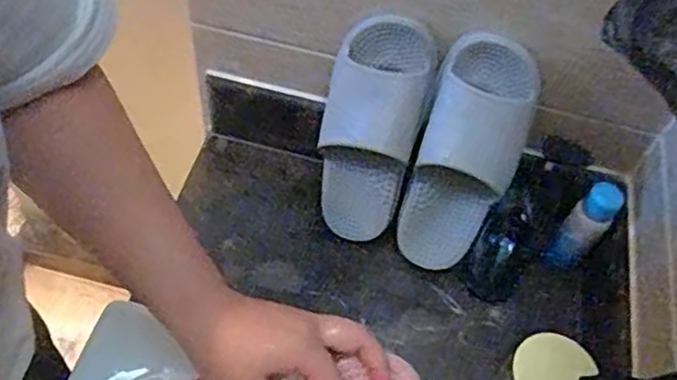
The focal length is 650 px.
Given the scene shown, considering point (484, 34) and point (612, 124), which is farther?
point (612, 124)

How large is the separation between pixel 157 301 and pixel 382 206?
355 mm

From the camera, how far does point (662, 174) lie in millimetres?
700

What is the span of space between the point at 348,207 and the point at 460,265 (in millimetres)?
146

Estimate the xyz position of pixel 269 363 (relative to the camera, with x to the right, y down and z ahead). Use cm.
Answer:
(-4.6, 11.6, 43.6)

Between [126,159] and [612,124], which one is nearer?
[126,159]

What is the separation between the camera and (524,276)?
0.747 meters

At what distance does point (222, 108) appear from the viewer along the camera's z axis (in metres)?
0.810

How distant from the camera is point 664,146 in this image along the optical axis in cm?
69.9

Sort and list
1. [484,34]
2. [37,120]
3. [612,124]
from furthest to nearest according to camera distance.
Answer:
[612,124] → [484,34] → [37,120]

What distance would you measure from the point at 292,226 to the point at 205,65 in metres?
0.222

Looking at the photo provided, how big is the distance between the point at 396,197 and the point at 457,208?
7.0 centimetres

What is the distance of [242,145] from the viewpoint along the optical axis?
84.0 centimetres

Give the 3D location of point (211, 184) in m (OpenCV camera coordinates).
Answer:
(-0.162, -0.008, 0.832)

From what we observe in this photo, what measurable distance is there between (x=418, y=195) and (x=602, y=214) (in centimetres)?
20.4

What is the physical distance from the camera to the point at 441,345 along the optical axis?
0.749 meters

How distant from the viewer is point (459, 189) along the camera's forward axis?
68.2 centimetres

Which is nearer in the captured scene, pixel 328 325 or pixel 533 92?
pixel 328 325

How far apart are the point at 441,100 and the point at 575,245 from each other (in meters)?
0.232

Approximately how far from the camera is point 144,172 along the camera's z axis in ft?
1.451

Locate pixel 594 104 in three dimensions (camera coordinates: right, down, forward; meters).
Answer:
(0.279, -0.093, 0.713)

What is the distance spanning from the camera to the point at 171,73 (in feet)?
2.506

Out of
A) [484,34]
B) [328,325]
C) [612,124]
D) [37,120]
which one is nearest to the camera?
[37,120]
